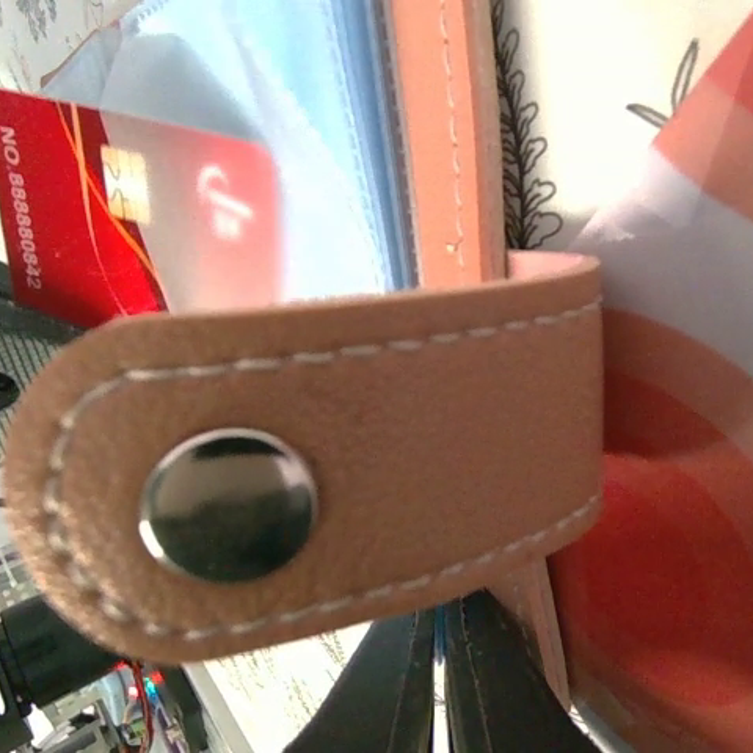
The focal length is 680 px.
how far forward must the claw go to be level with the red card @ (137, 200)
Roughly 37 millimeters.
Quick one: gripper-relative move to the white blossom-print card @ (603, 61), all three components?
Right by 12 millimeters, up by 72 millimeters, back by 10 millimeters.
Which direction, left or right, aligns the end effector with the red card @ (137, 200)?
Left.
